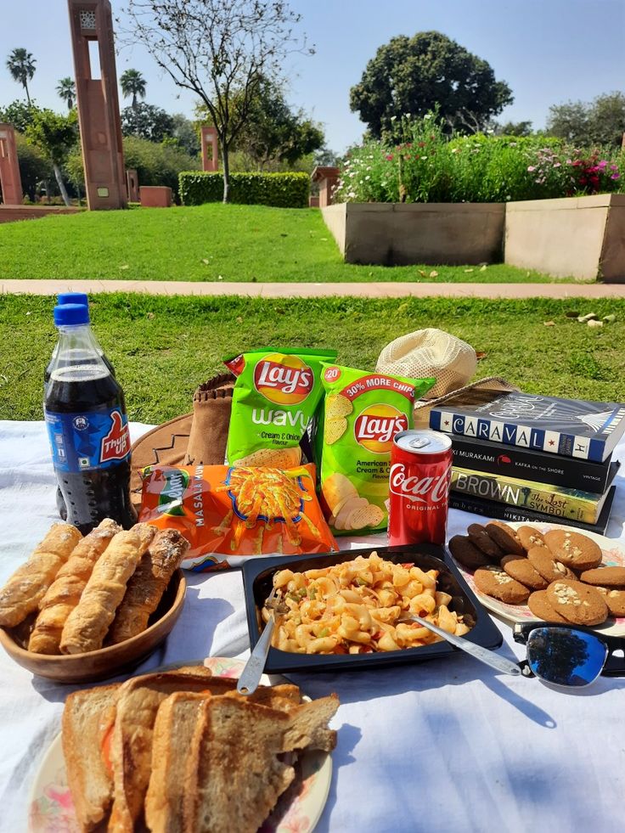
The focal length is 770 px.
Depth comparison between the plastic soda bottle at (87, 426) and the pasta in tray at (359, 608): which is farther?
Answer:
plastic soda bottle
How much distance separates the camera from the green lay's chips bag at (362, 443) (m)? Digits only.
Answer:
0.866
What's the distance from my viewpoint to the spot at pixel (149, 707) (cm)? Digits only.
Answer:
53.4
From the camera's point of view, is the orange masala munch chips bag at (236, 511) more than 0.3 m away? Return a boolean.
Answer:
True
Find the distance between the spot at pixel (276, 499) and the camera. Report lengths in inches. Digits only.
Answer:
31.7
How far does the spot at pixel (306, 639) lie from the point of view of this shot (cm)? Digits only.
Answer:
62.8
